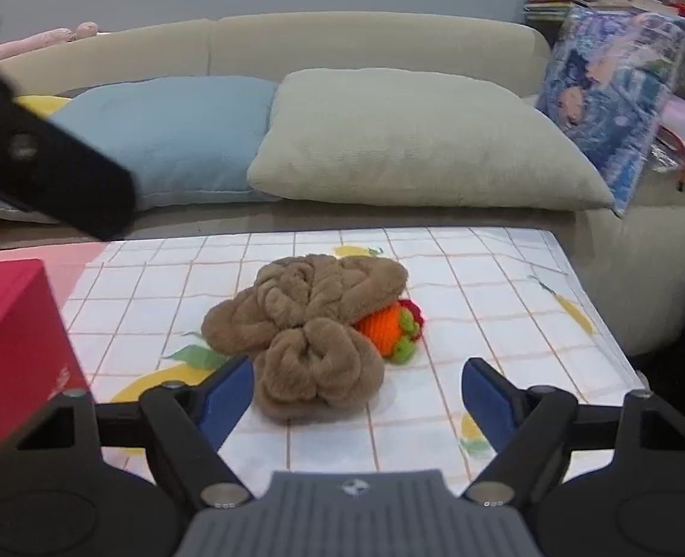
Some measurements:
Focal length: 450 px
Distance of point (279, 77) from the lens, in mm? about 1063 millimetres
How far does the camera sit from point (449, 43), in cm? about 107.7 centimetres
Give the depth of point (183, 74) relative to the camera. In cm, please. about 104.6 centimetres
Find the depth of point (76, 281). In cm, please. about 39.3 centimetres
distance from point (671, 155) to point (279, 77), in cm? about 90.8 centimetres
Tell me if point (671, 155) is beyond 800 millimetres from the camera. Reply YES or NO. NO
